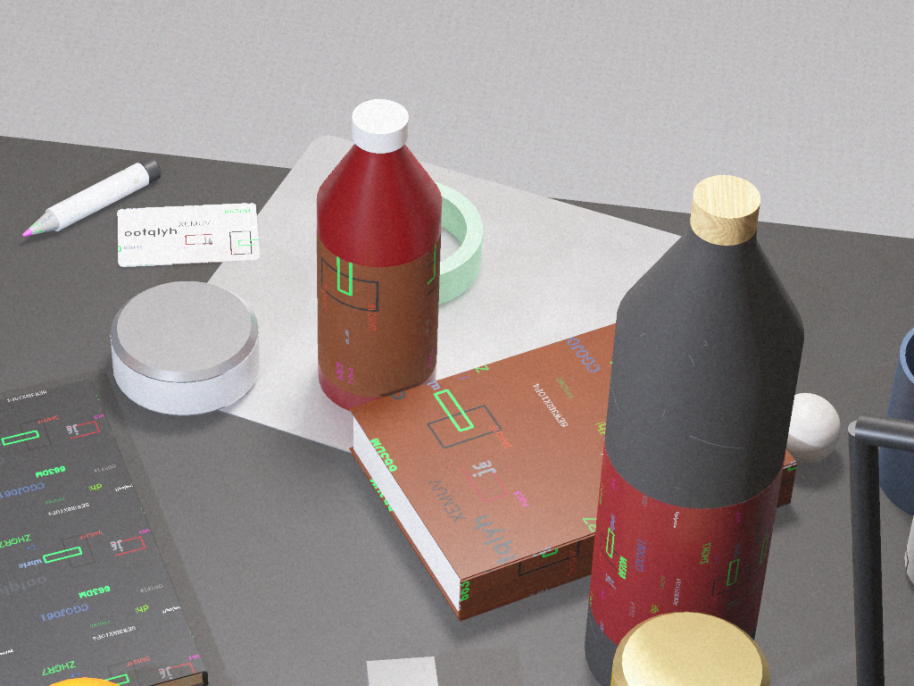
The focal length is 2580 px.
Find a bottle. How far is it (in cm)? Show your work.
Pixel: (694, 429)
Opposite edges: (606, 424), (786, 442)
Size in the image = sqrt((786 - 606)**2 + (442 - 424)**2) = 181 px
True size ~ 8.6 cm
Depth = focal length * true size / size in the image = 2580 * 8.6 / 181 = 122.6 cm
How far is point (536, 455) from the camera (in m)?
1.418
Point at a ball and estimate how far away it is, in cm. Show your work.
Pixel: (812, 429)
Opposite edges: (809, 463), (820, 396)
Size in the image = sqrt((820 - 809)**2 + (463 - 396)**2) = 68 px
True size ~ 3.8 cm
Depth = focal length * true size / size in the image = 2580 * 3.8 / 68 = 144.2 cm
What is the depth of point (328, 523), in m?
1.421
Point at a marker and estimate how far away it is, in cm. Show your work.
Pixel: (96, 196)
Opposite edges: (22, 235), (158, 165)
Size in the image = sqrt((158 - 22)**2 + (235 - 165)**2) = 153 px
True size ~ 10.0 cm
Depth = focal length * true size / size in the image = 2580 * 10.0 / 153 = 168.6 cm
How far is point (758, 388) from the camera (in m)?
1.176
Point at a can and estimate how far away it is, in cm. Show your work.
Pixel: (185, 348)
Opposite edges: (111, 352), (258, 345)
Size in the image = sqrt((258 - 111)**2 + (352 - 345)**2) = 147 px
True size ~ 8.3 cm
Depth = focal length * true size / size in the image = 2580 * 8.3 / 147 = 145.7 cm
